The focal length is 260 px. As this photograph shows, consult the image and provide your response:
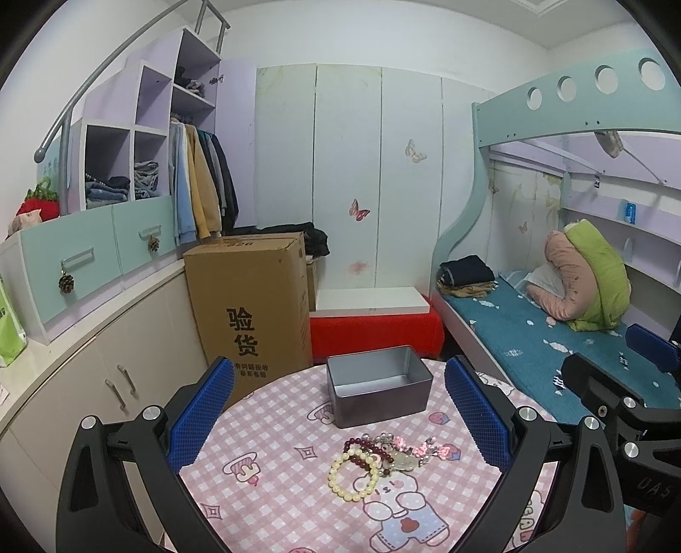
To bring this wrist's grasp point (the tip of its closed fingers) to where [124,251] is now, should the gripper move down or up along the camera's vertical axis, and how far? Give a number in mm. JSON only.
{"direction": "up", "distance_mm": 150}

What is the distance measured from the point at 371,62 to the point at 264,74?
0.680 meters

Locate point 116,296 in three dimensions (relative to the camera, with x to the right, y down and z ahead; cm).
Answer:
(-74.1, 3.7, 63.1)

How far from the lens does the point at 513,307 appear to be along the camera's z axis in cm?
128.7

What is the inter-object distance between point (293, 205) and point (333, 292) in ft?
1.947

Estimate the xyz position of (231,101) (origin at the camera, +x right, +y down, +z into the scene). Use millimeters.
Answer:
(-660, -1102, 1193)

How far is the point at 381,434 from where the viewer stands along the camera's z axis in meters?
0.322

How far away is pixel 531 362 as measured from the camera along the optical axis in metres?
0.831

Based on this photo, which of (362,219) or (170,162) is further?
(362,219)

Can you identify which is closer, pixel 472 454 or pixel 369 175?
pixel 472 454

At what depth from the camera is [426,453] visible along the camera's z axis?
28.6 cm

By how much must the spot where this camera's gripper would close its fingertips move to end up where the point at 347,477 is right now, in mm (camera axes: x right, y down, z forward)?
(7, 203, 133)

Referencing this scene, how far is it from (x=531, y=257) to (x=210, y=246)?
83.44 inches

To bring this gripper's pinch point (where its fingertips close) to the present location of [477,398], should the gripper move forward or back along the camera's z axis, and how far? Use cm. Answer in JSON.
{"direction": "back", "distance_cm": 5.2}

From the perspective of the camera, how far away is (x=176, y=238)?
0.972 m

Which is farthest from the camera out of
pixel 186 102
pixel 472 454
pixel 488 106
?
pixel 488 106

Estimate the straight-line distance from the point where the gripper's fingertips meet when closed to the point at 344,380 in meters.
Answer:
0.321

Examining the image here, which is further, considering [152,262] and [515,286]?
[515,286]

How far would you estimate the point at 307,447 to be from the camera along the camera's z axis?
0.309 meters

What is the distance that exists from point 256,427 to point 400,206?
4.867 ft

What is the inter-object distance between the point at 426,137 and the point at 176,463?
5.738ft

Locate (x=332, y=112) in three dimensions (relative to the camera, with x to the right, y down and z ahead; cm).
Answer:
(-5.6, -103.2, 133.5)

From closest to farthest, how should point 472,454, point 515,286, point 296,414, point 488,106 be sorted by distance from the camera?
point 472,454 < point 296,414 < point 488,106 < point 515,286

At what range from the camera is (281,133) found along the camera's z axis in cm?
136.9

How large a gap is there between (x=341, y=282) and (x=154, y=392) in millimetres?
1279

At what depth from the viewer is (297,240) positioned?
3.396ft

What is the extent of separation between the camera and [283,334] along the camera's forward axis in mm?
997
